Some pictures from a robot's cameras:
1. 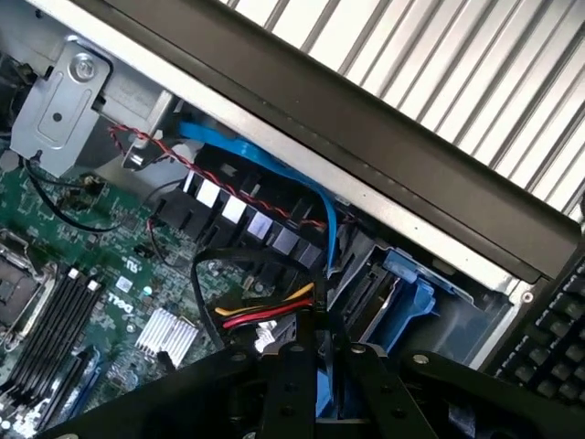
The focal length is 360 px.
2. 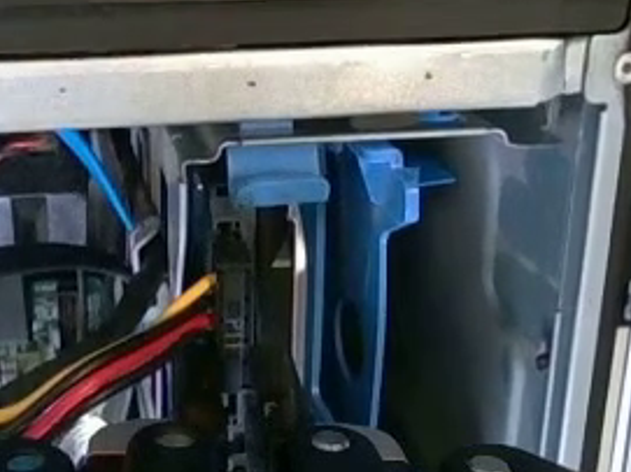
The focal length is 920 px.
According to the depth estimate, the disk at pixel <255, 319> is 171 millimeters from the camera.
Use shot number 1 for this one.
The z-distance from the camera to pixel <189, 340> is 332 millimeters.
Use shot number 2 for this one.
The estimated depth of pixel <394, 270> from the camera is 250 millimeters.
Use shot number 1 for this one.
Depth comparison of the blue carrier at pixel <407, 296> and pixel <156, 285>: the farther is pixel <156, 285>.
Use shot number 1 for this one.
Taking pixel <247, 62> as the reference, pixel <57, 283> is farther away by 176 millimeters.
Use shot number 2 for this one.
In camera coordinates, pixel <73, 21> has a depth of 126 millimeters.
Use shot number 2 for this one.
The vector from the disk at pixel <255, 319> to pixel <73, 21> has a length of 69 millimeters.
